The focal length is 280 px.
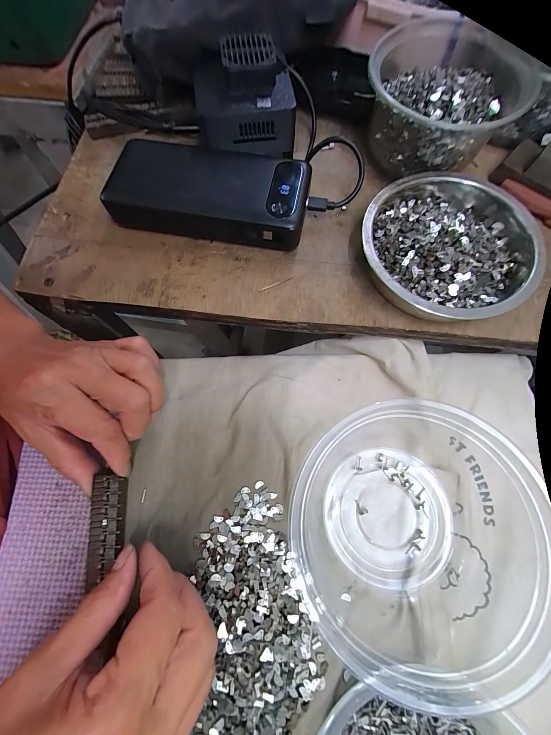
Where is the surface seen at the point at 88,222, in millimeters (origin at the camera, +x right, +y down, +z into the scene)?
(-162, -125, 244)

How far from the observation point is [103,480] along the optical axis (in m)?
0.188

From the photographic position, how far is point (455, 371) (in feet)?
0.753

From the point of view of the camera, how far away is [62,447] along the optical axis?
7.04 inches

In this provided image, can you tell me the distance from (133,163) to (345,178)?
6.79 inches

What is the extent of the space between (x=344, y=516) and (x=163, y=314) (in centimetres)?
20.2

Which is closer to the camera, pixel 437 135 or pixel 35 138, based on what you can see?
pixel 437 135

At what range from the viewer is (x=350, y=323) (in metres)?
0.208

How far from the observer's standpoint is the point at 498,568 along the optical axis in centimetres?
18.9

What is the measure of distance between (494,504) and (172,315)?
28.1 cm

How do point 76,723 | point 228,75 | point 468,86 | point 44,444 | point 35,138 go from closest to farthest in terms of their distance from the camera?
point 76,723
point 44,444
point 468,86
point 228,75
point 35,138

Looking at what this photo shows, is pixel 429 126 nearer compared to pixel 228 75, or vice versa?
pixel 429 126

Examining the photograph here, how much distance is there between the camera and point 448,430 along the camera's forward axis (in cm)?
21.6

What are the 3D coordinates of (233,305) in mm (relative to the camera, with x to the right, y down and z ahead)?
(-32, -47, 214)

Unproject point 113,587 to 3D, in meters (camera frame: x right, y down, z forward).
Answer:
(-0.082, 0.112, 0.142)

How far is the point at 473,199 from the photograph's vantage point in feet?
0.725

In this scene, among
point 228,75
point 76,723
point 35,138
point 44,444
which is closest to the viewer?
point 76,723

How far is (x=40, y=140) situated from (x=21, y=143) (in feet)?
1.846

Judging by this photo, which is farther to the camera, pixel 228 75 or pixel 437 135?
pixel 228 75

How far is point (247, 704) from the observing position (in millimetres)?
150

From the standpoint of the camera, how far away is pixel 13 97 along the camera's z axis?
367 millimetres

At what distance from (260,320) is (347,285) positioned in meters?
0.074

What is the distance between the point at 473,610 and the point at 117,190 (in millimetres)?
389
